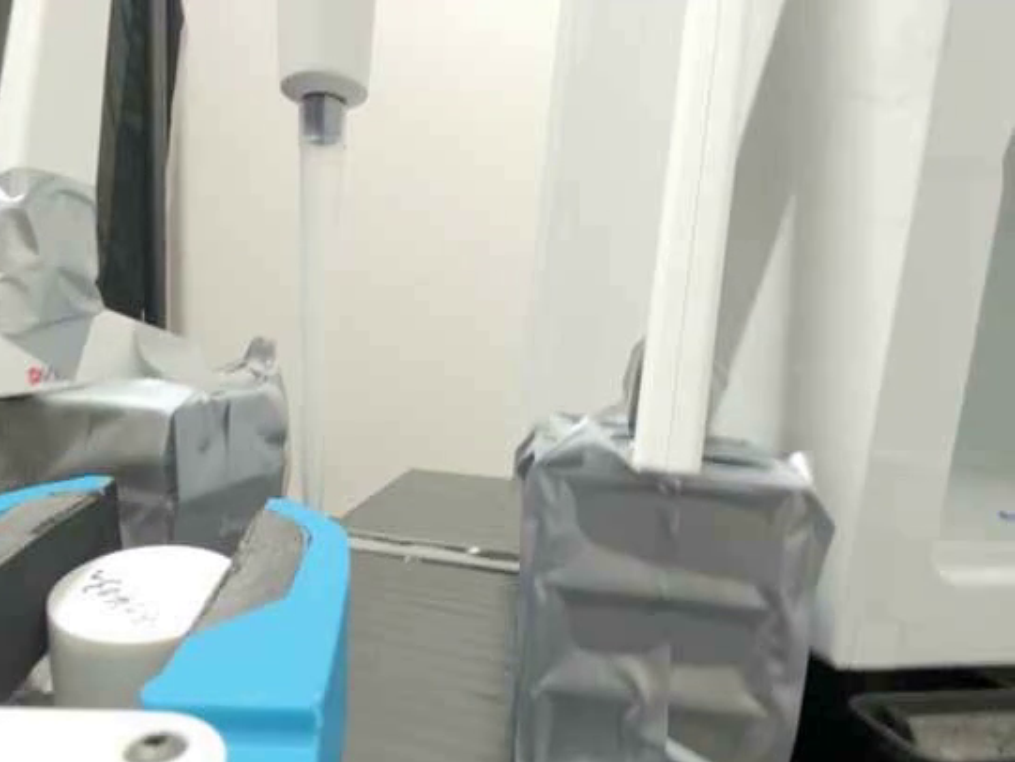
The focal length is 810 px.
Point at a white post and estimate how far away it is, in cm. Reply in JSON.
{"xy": [689, 263], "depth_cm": 25.0}
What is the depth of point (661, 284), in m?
0.253
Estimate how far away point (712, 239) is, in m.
0.248
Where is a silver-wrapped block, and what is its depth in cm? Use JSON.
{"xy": [659, 657], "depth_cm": 26.3}
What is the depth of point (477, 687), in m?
0.342
